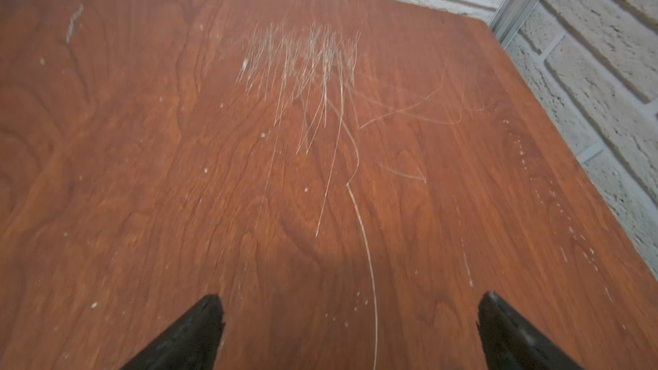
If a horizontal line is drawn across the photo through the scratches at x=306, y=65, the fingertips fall below it.
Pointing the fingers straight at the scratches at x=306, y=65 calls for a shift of 0.046 m to the left and 0.051 m up.
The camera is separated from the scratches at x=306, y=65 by 0.255 m.
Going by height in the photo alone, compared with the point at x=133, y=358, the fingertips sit higher.
